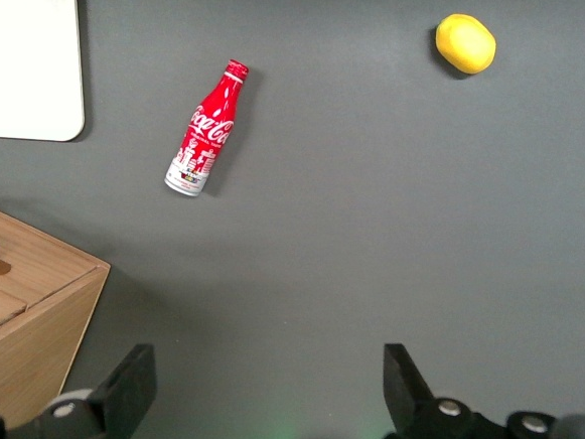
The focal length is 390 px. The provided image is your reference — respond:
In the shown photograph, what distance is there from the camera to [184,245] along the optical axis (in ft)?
1.931

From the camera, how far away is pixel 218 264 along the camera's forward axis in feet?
1.944

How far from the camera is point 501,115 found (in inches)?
20.55

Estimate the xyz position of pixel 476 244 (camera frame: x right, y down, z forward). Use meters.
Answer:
(0.269, 0.036, 0.567)

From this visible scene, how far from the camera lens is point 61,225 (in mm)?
589

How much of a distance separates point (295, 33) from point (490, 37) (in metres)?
0.242

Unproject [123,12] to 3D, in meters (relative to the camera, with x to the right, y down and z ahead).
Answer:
(-0.230, -0.281, 0.520)

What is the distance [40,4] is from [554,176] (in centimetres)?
74.4

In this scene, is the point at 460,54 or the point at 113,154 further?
the point at 113,154

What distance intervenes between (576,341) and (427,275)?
0.850 ft

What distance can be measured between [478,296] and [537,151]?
0.224m

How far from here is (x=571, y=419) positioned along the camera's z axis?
0.112 metres

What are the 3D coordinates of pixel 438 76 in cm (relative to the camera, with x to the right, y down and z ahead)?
(19.5, -19.1, 51.5)

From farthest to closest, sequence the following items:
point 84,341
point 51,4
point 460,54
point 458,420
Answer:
point 84,341, point 51,4, point 460,54, point 458,420

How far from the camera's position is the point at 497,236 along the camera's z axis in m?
0.563

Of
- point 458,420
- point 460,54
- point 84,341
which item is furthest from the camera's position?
point 84,341

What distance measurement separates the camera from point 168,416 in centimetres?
65.8

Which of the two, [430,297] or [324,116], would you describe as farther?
[430,297]

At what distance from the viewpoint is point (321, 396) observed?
0.636 metres

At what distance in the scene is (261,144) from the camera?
1.805ft

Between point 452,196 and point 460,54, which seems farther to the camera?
point 452,196

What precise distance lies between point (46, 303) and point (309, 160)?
0.382 m

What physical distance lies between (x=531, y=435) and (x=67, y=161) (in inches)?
24.80
